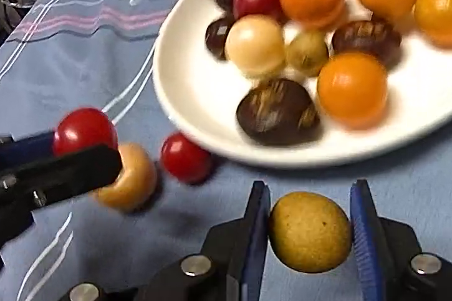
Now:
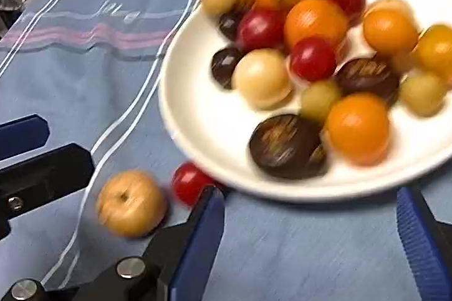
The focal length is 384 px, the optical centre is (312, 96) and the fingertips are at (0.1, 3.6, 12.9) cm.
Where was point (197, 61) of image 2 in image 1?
[193, 33]
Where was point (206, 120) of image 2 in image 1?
[199, 90]
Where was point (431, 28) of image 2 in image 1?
out of view
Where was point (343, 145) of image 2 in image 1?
[333, 107]
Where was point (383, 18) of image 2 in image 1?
out of view
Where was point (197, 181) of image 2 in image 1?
[186, 150]
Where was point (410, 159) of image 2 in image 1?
[409, 121]
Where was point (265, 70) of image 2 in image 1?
[257, 36]
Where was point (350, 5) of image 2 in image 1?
out of view
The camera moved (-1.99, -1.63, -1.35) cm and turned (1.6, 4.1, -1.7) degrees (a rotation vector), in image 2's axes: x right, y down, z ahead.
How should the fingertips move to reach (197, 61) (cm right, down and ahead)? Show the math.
Match in image 1: (193, 33)
Lens distortion: small
Corrected for the turn = (193, 33) rotated by (-1.6, -4.1, 1.7) degrees = (165, 39)
Shift in x = 165 - 197 = -32 px
Pixels from centre = 165 - 312 = -147 px
Depth = (focal length * move right - pixels from centre * move ahead) / shift = (384 * (-1.99) - (-147) * (-1.35)) / (-32) = (-764.16 - 198.45) / (-32) = -962.61 / (-32) = 30.1 cm
Right of the camera ≈ -9.4 cm
Down from the camera ≈ -2.8 cm
Offset = (right, down, depth) - fingertips = (-9.4, -2.8, 30.1) - (0.1, 3.6, 12.9) = (-9.5, -6.4, 17.2) cm
Between the fingers? no
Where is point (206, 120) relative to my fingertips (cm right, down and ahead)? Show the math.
Match in image 1: (199, 90)
Lens distortion: small
Corrected for the turn = (199, 90) rotated by (-1.6, -4.1, 1.7) degrees = (169, 97)
Shift in x = 169 - 206 = -37 px
Pixels from centre = 169 - 312 = -143 px
Depth = (focal length * move right - pixels from centre * move ahead) / shift = (384 * (-1.99) - (-143) * (-1.35)) / (-37) = (-764.16 - 193.05) / (-37) = -957.21 / (-37) = 25.9 cm
Right of the camera ≈ -7.4 cm
Down from the camera ≈ 1.7 cm
Offset = (right, down, depth) - fingertips = (-7.4, 1.7, 25.9) - (0.1, 3.6, 12.9) = (-7.5, -1.9, 13.0) cm
Between the fingers? no
